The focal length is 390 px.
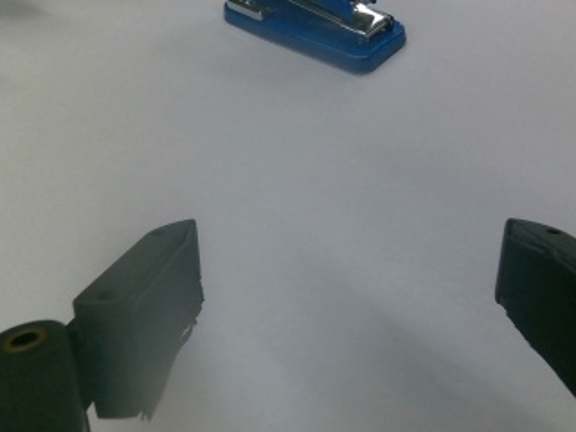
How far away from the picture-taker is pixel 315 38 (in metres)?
0.241

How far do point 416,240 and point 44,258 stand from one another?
0.171m

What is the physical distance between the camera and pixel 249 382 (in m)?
0.142

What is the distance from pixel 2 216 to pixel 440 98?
0.239 meters

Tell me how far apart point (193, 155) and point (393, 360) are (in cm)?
14.3

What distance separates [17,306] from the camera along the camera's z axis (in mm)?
176

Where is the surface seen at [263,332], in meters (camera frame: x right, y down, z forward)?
(-0.009, 0.045, 0.152)

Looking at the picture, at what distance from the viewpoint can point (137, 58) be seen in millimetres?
277

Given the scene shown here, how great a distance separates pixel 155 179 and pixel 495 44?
0.214 m

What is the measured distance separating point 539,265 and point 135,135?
21.3 centimetres

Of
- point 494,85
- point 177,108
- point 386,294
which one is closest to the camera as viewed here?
point 386,294

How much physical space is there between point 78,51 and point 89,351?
293 millimetres

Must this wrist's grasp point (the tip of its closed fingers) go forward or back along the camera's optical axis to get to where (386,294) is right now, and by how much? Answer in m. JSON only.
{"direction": "forward", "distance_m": 0.041}

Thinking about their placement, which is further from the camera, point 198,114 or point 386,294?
point 198,114

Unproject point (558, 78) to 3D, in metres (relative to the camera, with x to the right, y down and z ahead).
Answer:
(0.149, -0.076, 0.205)

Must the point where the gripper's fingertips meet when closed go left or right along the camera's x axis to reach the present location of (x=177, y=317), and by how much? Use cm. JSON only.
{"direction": "left", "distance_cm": 3.9}

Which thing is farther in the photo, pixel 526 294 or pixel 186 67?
pixel 186 67

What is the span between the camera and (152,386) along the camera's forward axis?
74mm

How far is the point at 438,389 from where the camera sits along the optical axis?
0.428 ft

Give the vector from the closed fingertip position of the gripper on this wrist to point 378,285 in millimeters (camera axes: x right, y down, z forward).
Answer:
(21, 21, 44)

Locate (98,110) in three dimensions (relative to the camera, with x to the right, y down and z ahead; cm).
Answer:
(-11.7, -6.5, 24.9)

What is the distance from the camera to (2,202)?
0.215m

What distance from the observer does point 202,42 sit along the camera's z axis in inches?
10.90

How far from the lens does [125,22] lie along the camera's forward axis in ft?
1.015

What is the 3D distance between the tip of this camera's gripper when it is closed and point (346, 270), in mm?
53

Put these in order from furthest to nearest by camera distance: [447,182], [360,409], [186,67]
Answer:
[186,67]
[447,182]
[360,409]

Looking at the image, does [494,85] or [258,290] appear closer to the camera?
[258,290]
